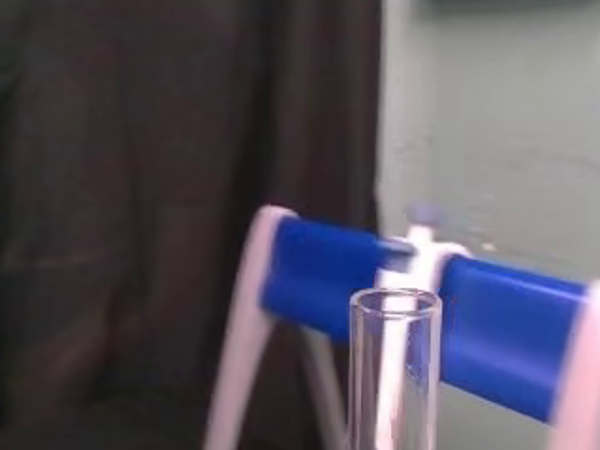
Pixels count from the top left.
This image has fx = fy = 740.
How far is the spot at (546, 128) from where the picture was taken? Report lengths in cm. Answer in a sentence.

The spot at (546, 128) is at a depth of 80.9 cm.

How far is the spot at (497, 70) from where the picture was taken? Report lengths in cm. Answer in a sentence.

The spot at (497, 70) is at a depth of 84.9 cm.

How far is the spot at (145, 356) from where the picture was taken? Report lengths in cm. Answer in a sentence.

The spot at (145, 356) is at a depth of 89.3 cm.

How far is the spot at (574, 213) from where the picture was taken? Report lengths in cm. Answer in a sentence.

The spot at (574, 213) is at a depth of 79.2 cm.

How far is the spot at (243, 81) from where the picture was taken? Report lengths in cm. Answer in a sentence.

The spot at (243, 81) is at a depth of 88.2 cm.

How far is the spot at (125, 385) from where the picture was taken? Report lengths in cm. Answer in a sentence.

The spot at (125, 385) is at a depth of 88.6 cm.

